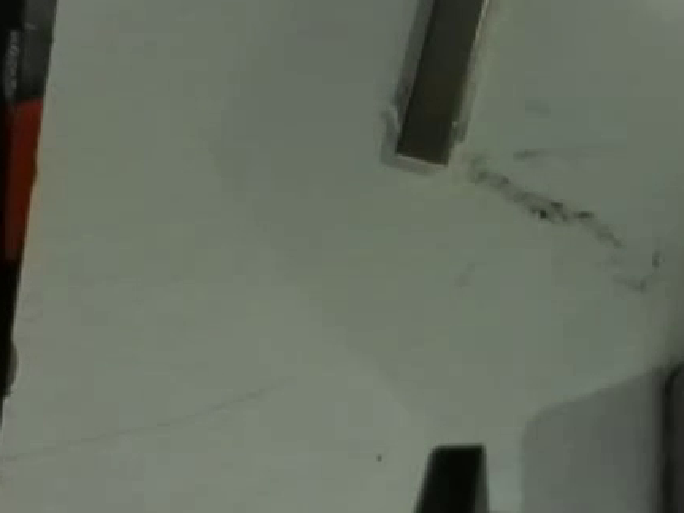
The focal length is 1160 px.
The white panel located at (268,300): less than 10 cm from camera?
Answer: no
Which lies at a shorter distance from the camera: the point at (334,50) or the point at (8,207)?
Answer: the point at (334,50)
Straight-line distance, the white panel located at (268,300) to the point at (8,207)?
Answer: around 7.8 cm
how far away is the point at (421,51) from the camera in this shot
Answer: around 22.7 cm
Estimate the distance between the camera and the point at (616,8).
Answer: around 22.2 cm
From where this photo was taken, how far away is the point at (476,283)?
Answer: around 22.1 cm
Length of the straight line joining the point at (553,278) and the point at (476,283)?
Answer: around 1.4 cm
